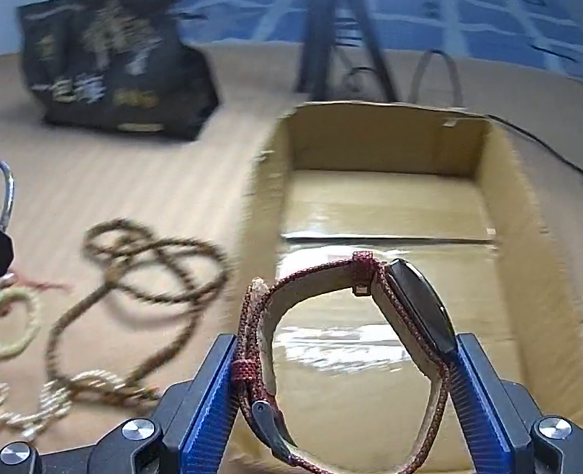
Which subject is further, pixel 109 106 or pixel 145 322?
pixel 109 106

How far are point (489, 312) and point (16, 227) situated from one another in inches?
15.69

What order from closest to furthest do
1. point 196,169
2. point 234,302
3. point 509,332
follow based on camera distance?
1. point 234,302
2. point 509,332
3. point 196,169

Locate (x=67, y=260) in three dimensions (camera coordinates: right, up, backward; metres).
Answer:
(-0.182, -0.019, -0.325)

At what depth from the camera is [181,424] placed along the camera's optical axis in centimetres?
8.1

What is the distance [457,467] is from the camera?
0.658 ft

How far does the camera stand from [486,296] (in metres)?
0.272

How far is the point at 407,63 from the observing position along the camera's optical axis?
49.4 cm

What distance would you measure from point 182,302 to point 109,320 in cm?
5.5

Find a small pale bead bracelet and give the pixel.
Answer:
(7, 322)

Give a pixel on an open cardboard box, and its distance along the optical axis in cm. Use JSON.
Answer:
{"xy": [528, 197], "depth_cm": 25.5}

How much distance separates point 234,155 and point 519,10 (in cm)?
66.9

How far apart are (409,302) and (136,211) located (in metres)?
0.299

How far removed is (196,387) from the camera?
0.093 meters

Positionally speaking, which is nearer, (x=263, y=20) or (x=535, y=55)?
(x=535, y=55)

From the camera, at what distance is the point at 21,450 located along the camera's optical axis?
0.224ft

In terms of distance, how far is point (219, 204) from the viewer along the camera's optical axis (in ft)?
1.161

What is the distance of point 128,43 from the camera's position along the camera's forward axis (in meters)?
0.368

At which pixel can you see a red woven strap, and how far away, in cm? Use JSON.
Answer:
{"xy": [245, 347], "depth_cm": 10.7}

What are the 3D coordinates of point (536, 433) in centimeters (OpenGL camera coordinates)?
(4.4, -3.7, -6.8)
